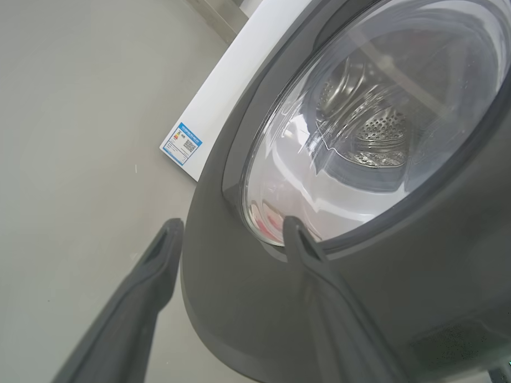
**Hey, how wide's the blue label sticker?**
68 mm

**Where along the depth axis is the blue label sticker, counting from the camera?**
679 mm

